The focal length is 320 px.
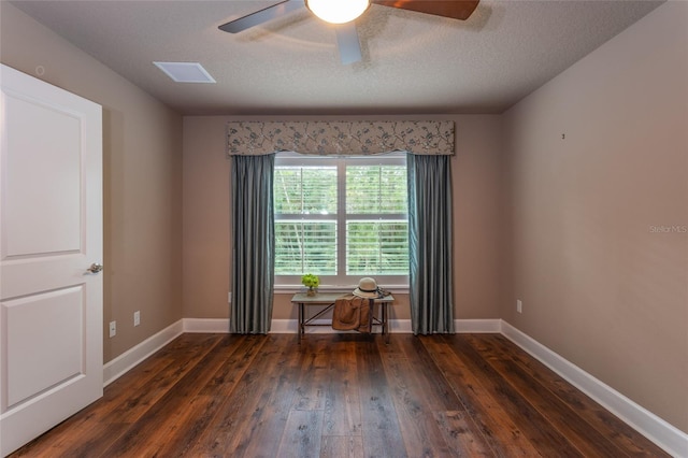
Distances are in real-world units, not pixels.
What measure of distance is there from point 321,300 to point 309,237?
2.65 ft

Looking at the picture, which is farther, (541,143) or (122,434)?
(541,143)

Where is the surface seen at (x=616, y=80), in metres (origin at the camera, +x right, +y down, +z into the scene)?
(1.83, -1.00, 2.14)

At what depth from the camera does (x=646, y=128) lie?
6.33 feet

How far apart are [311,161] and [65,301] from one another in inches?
101

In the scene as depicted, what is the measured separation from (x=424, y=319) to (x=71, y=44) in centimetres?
389

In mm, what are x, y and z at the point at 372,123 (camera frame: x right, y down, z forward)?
(321, -1194, 3590)

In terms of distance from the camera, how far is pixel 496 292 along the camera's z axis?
3.71 meters

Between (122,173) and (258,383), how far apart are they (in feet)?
6.89

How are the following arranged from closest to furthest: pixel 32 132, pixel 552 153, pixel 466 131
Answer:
pixel 32 132
pixel 552 153
pixel 466 131

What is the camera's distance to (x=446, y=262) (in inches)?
143

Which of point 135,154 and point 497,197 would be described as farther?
point 497,197

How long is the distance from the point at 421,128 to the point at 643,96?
1927mm

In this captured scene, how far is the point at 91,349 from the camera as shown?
7.21 feet

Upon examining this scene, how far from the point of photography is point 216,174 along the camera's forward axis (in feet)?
12.2

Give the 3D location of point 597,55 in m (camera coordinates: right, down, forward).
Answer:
(1.82, -1.25, 2.29)

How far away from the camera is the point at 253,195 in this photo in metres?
3.62

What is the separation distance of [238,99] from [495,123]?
285 centimetres

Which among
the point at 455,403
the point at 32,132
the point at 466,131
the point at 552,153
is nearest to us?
the point at 32,132

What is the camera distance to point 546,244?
9.50ft

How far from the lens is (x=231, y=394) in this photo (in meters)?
2.36

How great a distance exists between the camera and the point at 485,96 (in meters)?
3.14
